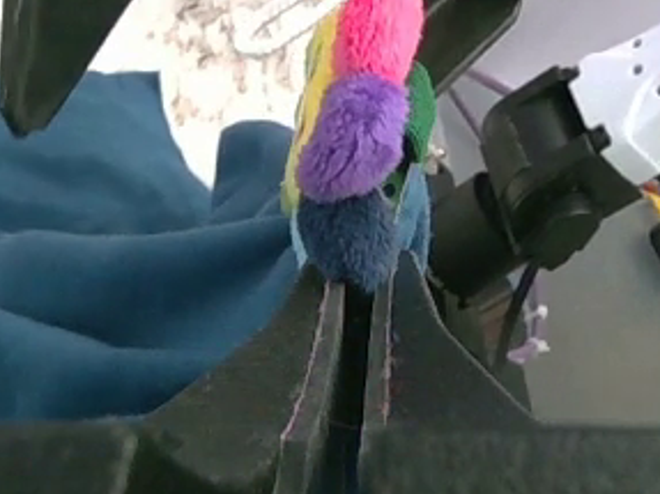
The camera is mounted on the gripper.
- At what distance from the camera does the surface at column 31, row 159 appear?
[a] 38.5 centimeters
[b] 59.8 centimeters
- [a]
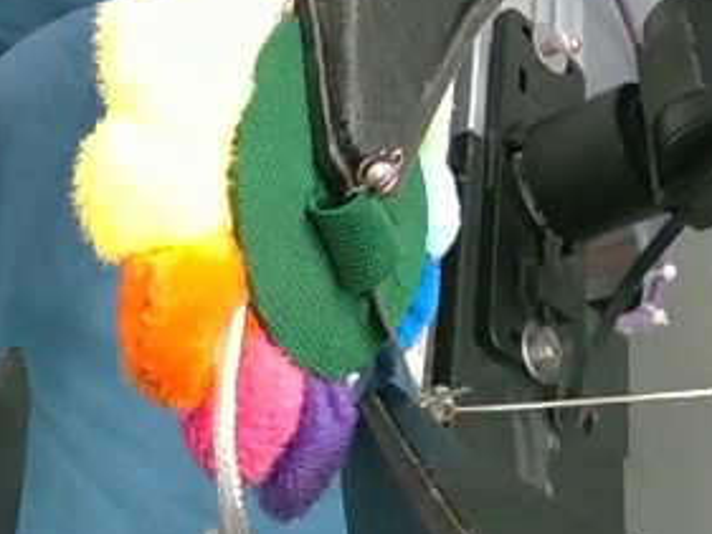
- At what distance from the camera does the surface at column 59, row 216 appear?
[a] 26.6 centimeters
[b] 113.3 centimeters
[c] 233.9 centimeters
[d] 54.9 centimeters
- [a]
